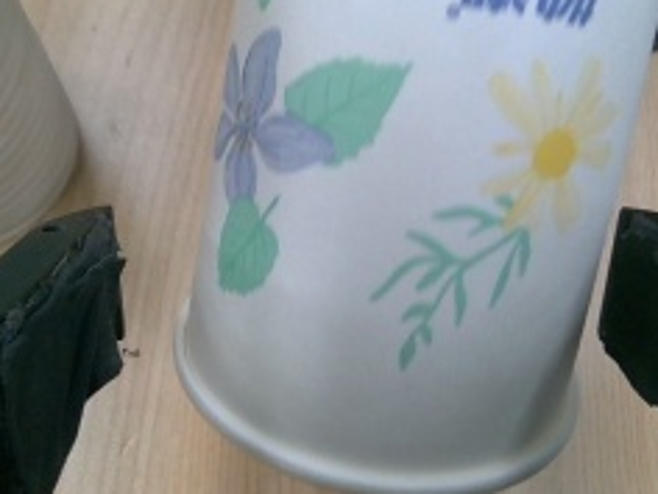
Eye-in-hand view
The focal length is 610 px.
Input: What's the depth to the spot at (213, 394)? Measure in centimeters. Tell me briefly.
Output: Measured from the camera, the spot at (213, 394) is 8.2cm away.
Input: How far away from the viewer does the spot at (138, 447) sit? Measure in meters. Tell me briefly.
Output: The depth of the spot at (138, 447) is 0.172m.
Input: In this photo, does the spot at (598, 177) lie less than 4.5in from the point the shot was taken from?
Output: yes
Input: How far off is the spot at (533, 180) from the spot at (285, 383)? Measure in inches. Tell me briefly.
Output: Straight-line distance, the spot at (285, 383) to the spot at (533, 180): 1.4in.
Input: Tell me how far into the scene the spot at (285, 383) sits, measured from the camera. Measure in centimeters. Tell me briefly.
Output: The estimated depth of the spot at (285, 383) from the camera is 7.3cm.
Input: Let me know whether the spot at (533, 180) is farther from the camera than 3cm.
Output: yes
